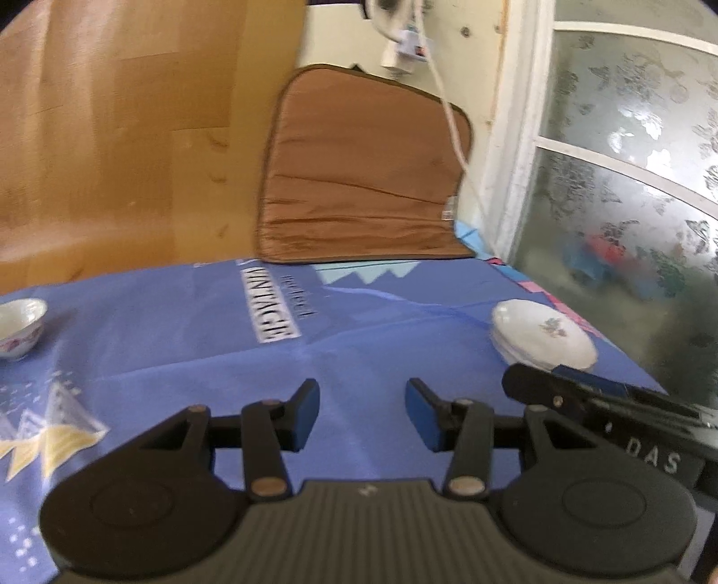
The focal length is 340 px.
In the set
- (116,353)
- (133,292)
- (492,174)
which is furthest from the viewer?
(492,174)

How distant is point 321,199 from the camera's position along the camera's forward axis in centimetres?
50.3

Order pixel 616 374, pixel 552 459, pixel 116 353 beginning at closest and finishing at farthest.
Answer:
pixel 552 459 → pixel 116 353 → pixel 616 374

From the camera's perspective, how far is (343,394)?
0.787ft

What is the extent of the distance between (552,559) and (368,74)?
565 mm

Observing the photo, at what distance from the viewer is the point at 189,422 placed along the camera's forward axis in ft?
0.266

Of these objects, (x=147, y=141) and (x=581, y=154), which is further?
(x=581, y=154)

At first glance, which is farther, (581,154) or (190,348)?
(581,154)

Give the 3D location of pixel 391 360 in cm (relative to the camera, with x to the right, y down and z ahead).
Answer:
(2.0, 4.4, 27.8)

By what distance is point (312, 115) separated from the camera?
0.429 m

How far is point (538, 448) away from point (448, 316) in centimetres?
28.2

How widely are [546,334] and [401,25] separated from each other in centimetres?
48.0

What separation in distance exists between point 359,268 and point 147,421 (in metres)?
0.329

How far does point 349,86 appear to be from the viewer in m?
0.425

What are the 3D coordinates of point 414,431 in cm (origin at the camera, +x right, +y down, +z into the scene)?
(3.2, 8.5, 21.8)

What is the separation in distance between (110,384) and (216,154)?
35.4 centimetres

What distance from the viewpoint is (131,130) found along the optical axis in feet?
1.090

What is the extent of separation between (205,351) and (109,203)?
328mm

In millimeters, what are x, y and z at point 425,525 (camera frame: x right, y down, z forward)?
(10, 37, 48)

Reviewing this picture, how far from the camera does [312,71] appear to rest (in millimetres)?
397

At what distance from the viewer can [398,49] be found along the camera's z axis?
38.6 centimetres

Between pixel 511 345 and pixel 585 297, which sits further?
pixel 585 297

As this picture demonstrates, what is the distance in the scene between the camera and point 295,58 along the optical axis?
37.9 centimetres
